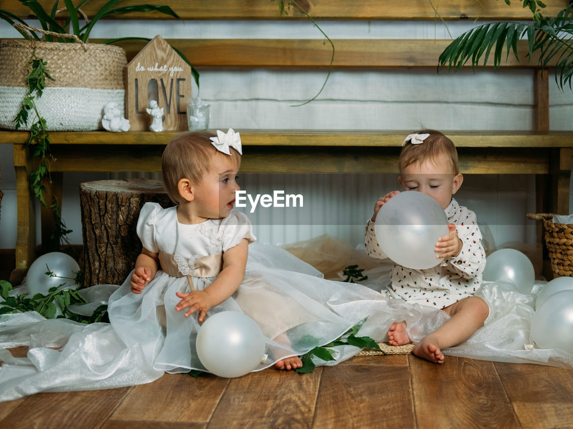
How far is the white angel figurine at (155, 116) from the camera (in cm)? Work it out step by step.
Opposite edges: (154, 100), (154, 132)
Actual span: about 11.2 cm
Apparent span = 132 - 100 = 32 px
Focal length: about 620 px
Distance = focal length * actual span / apparent span = 620 * 11.2 / 32 = 217.0 cm
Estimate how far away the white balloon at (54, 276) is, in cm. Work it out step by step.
Opposite edges: (27, 274), (77, 274)
Actual span: about 15.2 cm
Apparent span = 77 - 27 = 50 px
Distance = focal length * actual span / apparent span = 620 * 15.2 / 50 = 188.5 cm
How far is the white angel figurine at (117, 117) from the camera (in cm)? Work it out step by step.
Opposite edges: (114, 102), (114, 132)
Actual span: about 10.2 cm
Apparent span = 132 - 102 = 30 px
Distance = focal length * actual span / apparent span = 620 * 10.2 / 30 = 210.8 cm
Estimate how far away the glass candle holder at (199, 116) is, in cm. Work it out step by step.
Opposite edges: (197, 97), (197, 130)
Actual span: about 11.3 cm
Apparent span = 130 - 97 = 33 px
Distance = focal length * actual span / apparent span = 620 * 11.3 / 33 = 212.3 cm
